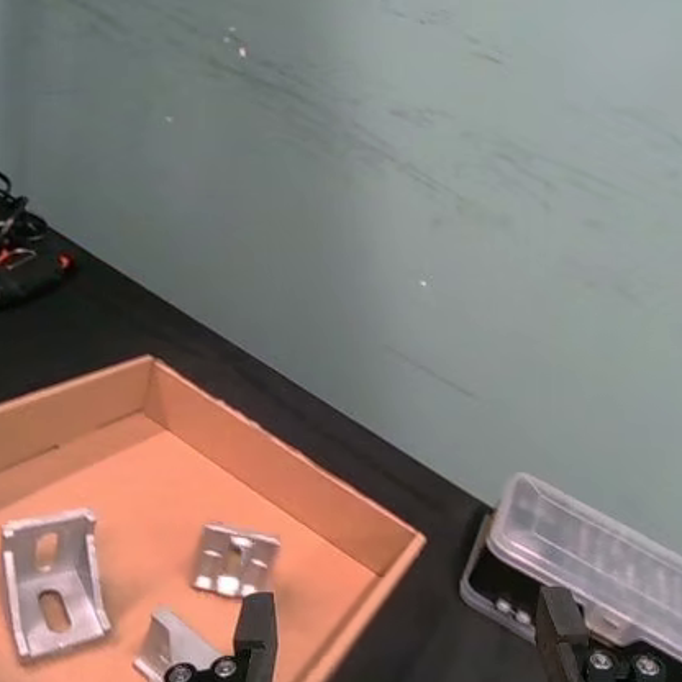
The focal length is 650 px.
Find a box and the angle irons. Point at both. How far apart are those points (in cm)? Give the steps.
Box: at (295, 474), depth ≈ 37.3 cm
Angle irons: at (53, 581), depth ≈ 28.1 cm
Gap across the image ≈ 10.4 cm
Depth gap = 37.3 - 28.1 = 9.2 cm
Straight-line distance = sqrt(gap across the image^2 + depth gap^2) = sqrt(10.4^2 + 9.2^2) = 13.9 cm
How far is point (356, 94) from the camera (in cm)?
70.7
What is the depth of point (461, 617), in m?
0.369
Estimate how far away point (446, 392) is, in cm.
75.8
